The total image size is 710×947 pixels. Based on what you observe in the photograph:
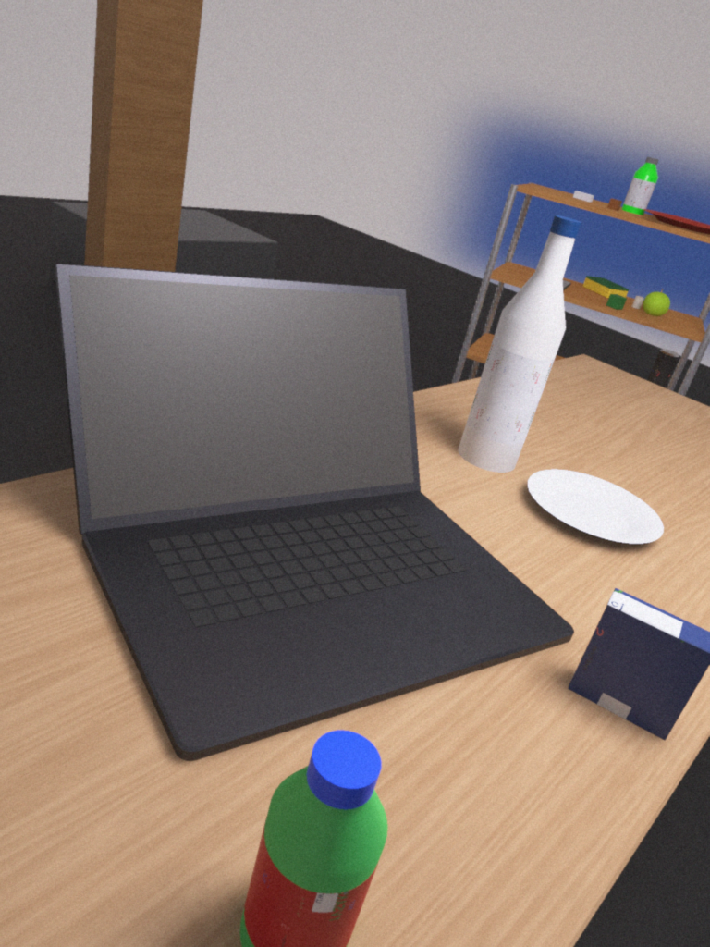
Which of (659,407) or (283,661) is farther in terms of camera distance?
(659,407)

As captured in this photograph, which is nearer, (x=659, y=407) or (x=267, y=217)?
(x=659, y=407)

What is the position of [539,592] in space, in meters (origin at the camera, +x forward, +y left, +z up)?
(0.687, -0.174, -0.112)

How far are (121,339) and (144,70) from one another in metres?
1.60

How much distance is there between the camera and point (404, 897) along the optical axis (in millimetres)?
393

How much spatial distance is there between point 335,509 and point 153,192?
1668 mm

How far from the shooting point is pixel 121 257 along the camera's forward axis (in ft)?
6.80

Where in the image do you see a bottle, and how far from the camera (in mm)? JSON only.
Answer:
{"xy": [520, 359], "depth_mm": 838}

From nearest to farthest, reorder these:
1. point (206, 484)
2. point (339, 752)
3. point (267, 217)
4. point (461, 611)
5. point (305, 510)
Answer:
point (339, 752), point (461, 611), point (206, 484), point (305, 510), point (267, 217)

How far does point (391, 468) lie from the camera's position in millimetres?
768

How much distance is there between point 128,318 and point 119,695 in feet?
1.03

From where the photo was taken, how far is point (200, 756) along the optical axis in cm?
43.8

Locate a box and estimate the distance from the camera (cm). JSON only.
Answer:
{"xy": [642, 663], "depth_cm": 53.5}

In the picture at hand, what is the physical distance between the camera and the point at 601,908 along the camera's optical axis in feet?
3.77

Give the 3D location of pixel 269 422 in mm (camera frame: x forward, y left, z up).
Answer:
(689, 81, 49)

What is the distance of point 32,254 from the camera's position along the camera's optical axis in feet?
11.67

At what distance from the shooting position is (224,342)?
0.67 metres

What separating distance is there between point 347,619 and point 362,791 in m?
0.27

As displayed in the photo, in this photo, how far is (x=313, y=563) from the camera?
24.59 inches
